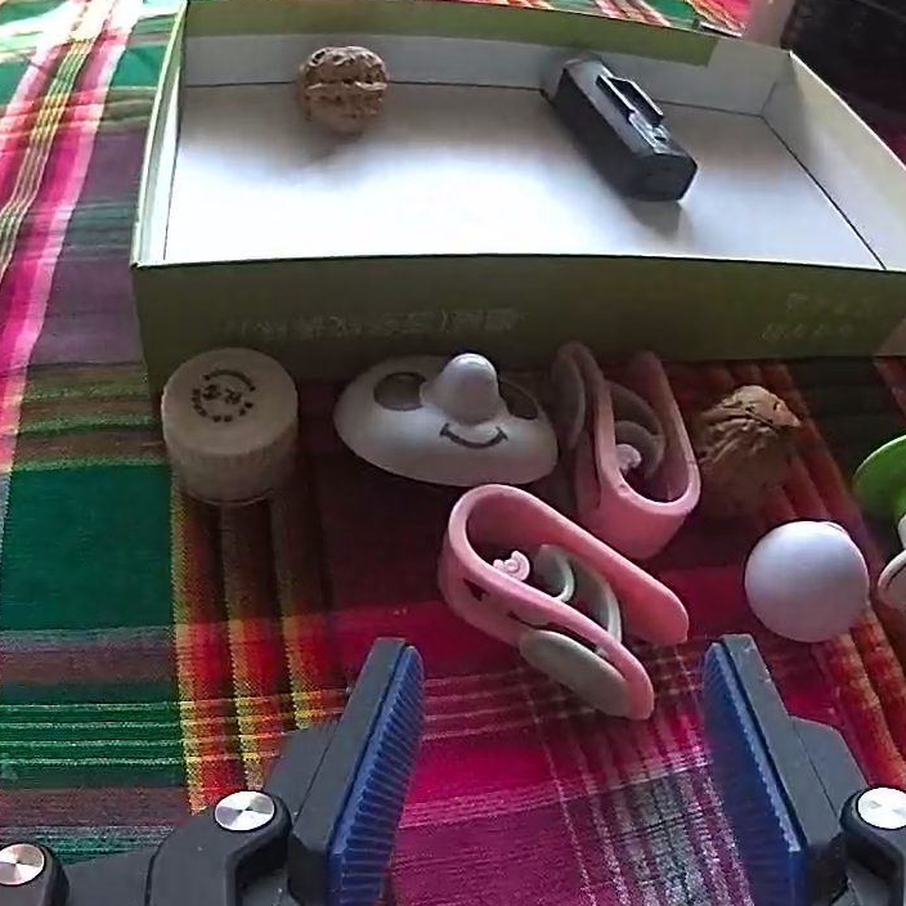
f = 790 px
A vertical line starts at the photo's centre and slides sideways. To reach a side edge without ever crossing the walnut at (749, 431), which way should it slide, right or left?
left
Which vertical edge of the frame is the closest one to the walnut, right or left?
right
